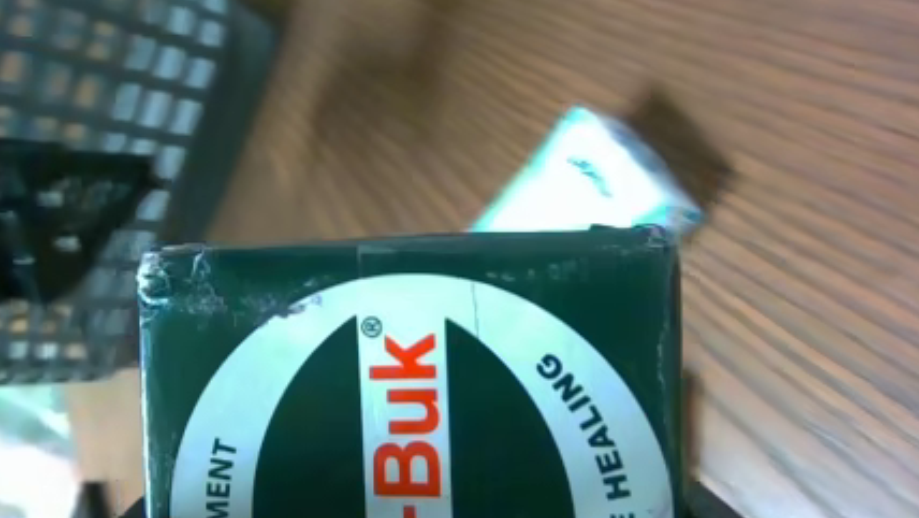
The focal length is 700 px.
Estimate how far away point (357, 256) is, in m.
0.07
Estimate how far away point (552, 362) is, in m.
0.07
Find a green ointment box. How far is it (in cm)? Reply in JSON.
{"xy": [413, 458], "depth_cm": 7.4}
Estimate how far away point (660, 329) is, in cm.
7.2
